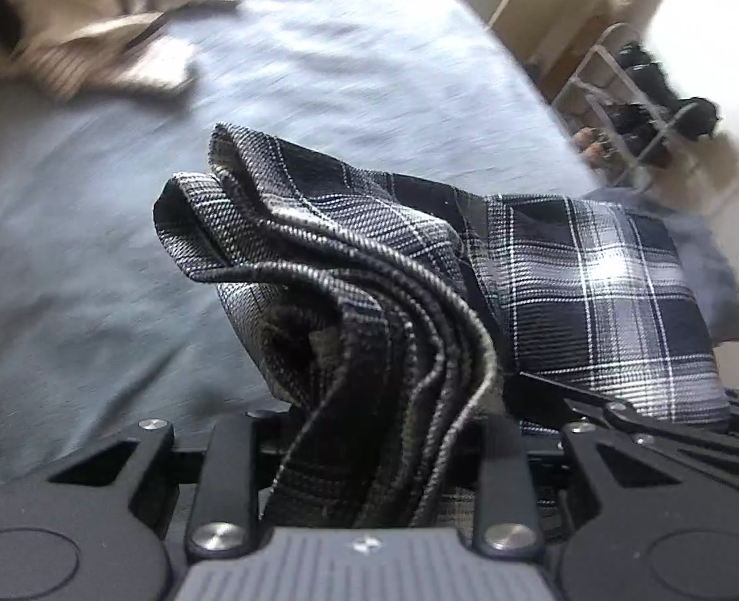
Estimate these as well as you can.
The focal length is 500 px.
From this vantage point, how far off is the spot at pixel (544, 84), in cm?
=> 185.5
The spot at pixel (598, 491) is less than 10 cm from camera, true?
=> Yes
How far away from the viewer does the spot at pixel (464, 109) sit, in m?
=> 0.784
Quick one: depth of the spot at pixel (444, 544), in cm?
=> 6.6
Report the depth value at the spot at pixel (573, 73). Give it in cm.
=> 158.9
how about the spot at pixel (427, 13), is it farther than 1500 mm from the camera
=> No
